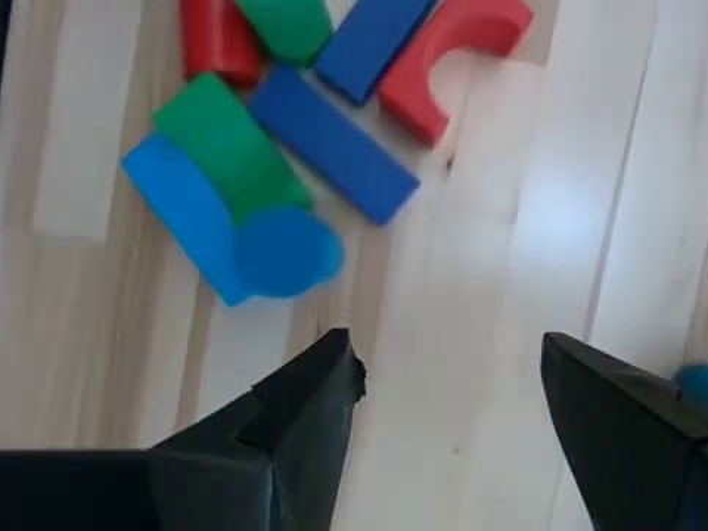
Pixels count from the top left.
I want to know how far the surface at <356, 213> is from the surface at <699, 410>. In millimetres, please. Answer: 163 mm
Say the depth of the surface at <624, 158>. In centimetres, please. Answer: 19.9 cm
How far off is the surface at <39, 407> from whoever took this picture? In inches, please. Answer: 9.1 in
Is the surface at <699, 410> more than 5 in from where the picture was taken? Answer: Nope
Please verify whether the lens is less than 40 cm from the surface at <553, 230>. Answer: Yep
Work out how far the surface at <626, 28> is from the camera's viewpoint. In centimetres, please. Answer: 19.6 cm
